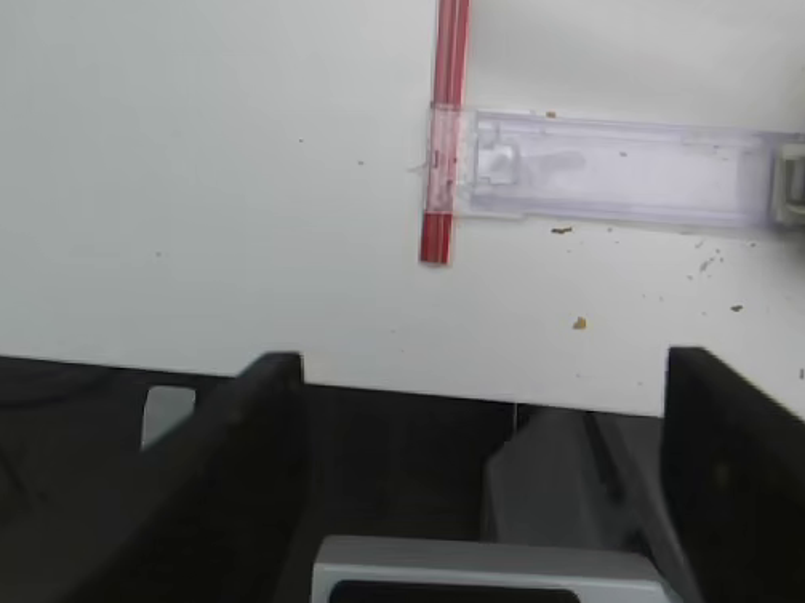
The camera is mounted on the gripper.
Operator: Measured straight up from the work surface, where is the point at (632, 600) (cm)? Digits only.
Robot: 2.7
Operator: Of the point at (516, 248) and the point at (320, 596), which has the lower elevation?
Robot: point at (516, 248)
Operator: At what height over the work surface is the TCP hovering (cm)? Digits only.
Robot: 16.0
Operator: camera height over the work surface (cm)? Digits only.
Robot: 27.9
